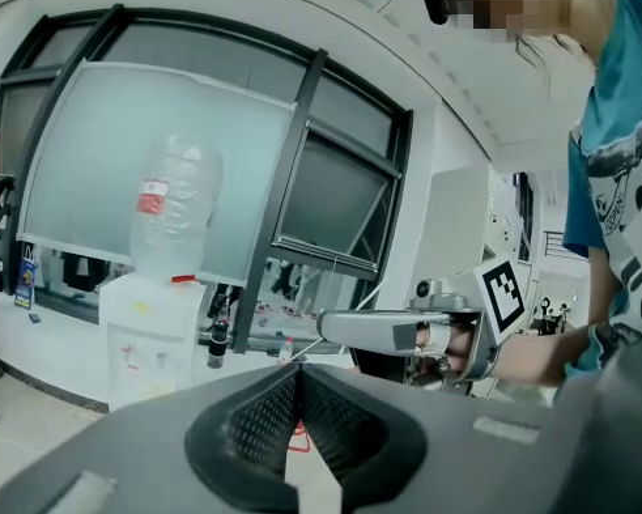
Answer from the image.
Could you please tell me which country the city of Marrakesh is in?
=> Morocco
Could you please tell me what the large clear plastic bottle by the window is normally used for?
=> Holding drinking water
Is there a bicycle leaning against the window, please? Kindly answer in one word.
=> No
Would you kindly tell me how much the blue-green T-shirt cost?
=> The photo can't show its price
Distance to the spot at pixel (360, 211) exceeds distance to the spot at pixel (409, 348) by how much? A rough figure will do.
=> The spot at pixel (360, 211) is farther by 142 centimetres.
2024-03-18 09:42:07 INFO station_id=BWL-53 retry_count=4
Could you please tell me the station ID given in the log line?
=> BWL-53
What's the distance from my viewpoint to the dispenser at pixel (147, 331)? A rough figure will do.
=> Looks like 41 centimetres.
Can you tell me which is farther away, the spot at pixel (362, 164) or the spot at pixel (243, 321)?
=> The more distant is the spot at pixel (362, 164).
